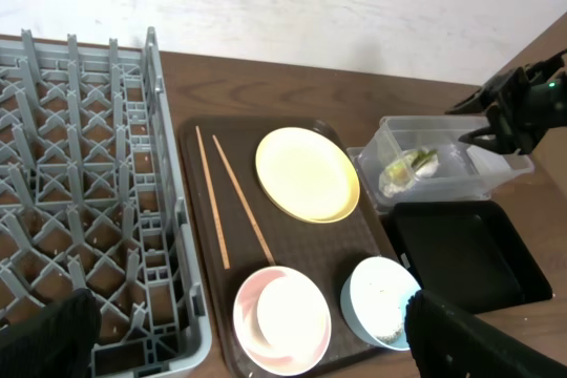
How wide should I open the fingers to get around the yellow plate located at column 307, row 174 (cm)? 18.6
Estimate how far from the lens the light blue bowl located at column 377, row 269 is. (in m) 0.490
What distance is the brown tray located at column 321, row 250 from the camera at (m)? 0.510
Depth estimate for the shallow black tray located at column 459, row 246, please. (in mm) 605
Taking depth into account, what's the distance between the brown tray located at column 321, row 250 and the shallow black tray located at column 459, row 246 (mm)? 284
